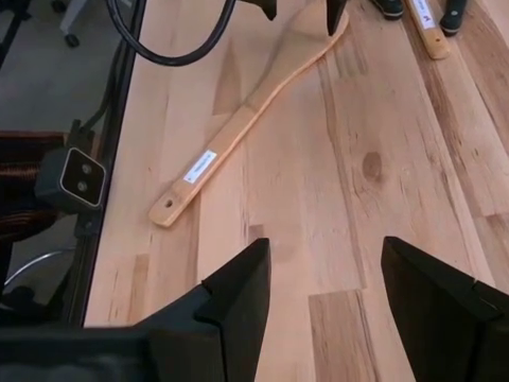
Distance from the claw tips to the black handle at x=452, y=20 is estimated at 34 cm.
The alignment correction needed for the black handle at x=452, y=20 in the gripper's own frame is 14 cm to the right and 10 cm up.
